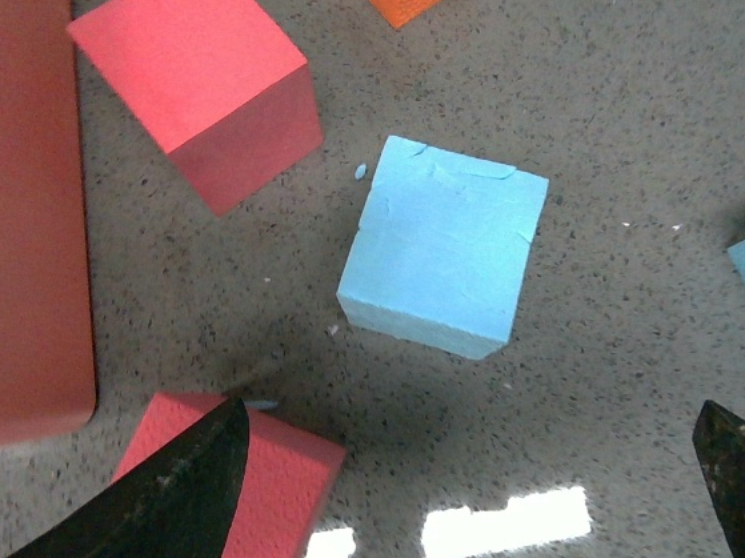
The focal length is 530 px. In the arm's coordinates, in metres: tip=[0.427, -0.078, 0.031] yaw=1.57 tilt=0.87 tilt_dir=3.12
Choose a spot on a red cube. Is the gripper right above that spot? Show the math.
Red cube: pixel (203, 67)
Spot straight below the gripper: (428, 469)
Offset right in the picture ≈ -0.085 m
Offset up in the picture ≈ 0.126 m
Picture right, in the arm's axes = (cos(yaw), sin(yaw)) = (cos(1.57), sin(1.57)) = (0.001, 1.000)
Picture up, in the arm's axes = (-sin(yaw), cos(yaw)) = (-1.000, 0.001)
Move = offset right × picture right + offset up × picture up = -0.085 × (0.001, 1.000) + 0.126 × (-1.000, 0.001) = (-0.126, -0.085) m
New position = tip + move = (0.427, -0.078) + (-0.126, -0.085) = (0.301, -0.163) m
Distance to move = √((-0.126)² + (-0.085)²) = 0.152 m
Lined up (within 0.02 m)? 0.152 ≥ 0.02, so no
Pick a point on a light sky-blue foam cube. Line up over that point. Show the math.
Light sky-blue foam cube: pixel (437, 260)
Spot straight below the gripper: (428, 469)
Offset right in the picture ≈ -0.002 m
Offset up in the picture ≈ 0.061 m
Picture right, in the arm's axes = (cos(yaw), sin(yaw)) = (cos(1.57), sin(1.57)) = (0.001, 1.000)
Picture up, in the arm's axes = (-sin(yaw), cos(yaw)) = (-1.000, 0.001)
Move = offset right × picture right + offset up × picture up = -0.002 × (0.001, 1.000) + 0.061 × (-1.000, 0.001) = (-0.061, -0.002) m
New position = tip + move = (0.427, -0.078) + (-0.061, -0.002) = (0.366, -0.080) m
Distance to move = √((-0.061)² + (-0.002)²) = 0.061 m
Lined up already (within 0.02 m)? 0.061 ≥ 0.02, so no
